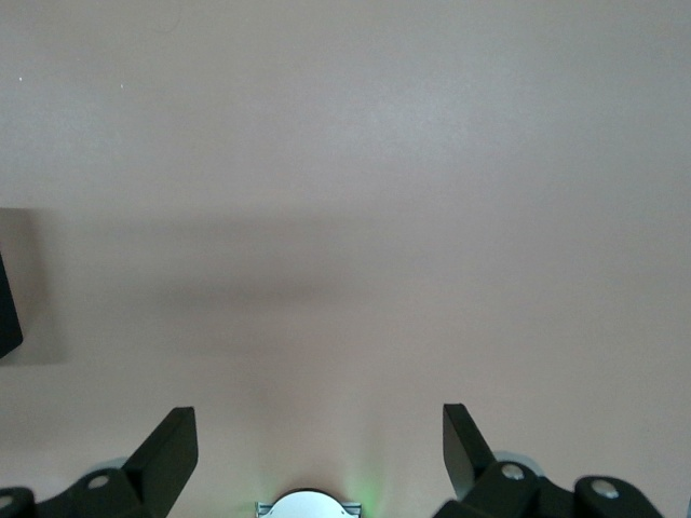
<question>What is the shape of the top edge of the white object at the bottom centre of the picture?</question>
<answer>A rounded arch</answer>
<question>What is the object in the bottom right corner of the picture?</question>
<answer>It is a black gripper finger with round metallic fasteners.</answer>
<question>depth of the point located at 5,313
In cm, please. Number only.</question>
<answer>62.4</answer>
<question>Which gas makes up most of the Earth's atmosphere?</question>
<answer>Nitrogen</answer>
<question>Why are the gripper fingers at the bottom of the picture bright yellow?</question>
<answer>They are black, not yellow.</answer>
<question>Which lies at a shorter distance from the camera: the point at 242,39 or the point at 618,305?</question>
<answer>point at 242,39</answer>
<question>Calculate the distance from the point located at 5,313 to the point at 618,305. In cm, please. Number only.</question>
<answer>93.7</answer>
